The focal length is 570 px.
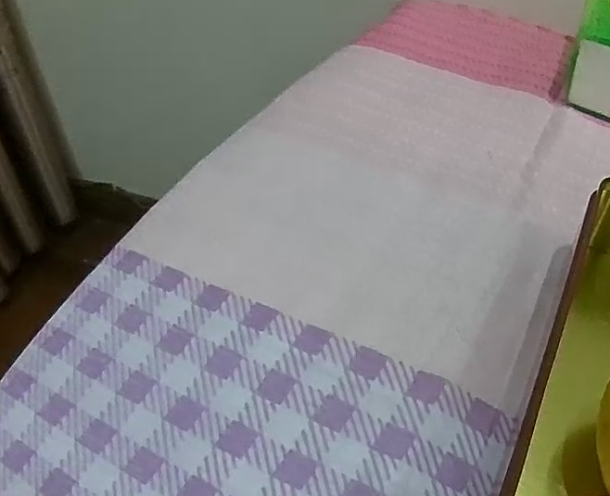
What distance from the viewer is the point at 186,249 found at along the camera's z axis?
275 millimetres

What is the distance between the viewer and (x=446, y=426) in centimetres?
20.0

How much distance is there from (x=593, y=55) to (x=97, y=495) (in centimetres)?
37.5

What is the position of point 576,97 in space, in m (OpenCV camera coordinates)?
(0.180, -0.115, 0.357)

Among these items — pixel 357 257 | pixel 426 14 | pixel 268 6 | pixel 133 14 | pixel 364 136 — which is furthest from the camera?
pixel 133 14

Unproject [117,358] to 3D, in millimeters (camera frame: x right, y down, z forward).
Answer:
(-81, 44, 233)

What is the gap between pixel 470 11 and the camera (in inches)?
18.93

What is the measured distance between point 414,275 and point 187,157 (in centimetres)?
67.4

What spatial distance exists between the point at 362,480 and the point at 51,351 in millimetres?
151

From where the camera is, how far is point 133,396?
0.719ft

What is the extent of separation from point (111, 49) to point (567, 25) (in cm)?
60.8

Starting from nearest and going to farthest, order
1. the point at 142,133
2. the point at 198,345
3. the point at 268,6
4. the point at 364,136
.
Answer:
the point at 198,345
the point at 364,136
the point at 268,6
the point at 142,133

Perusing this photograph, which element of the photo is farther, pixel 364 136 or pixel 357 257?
pixel 364 136

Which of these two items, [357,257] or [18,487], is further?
[357,257]

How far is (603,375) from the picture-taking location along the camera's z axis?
0.693 ft

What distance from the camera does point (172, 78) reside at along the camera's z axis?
2.505ft

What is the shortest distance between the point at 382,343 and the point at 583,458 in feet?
0.305

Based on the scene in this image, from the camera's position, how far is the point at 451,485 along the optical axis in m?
0.184

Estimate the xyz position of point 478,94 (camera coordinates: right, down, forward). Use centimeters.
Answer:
(11.4, -11.1, 37.2)

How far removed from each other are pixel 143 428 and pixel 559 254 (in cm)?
20.6

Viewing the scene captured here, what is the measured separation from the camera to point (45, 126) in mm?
950

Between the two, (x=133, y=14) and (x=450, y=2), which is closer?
(x=450, y=2)

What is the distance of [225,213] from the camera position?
29.1 cm
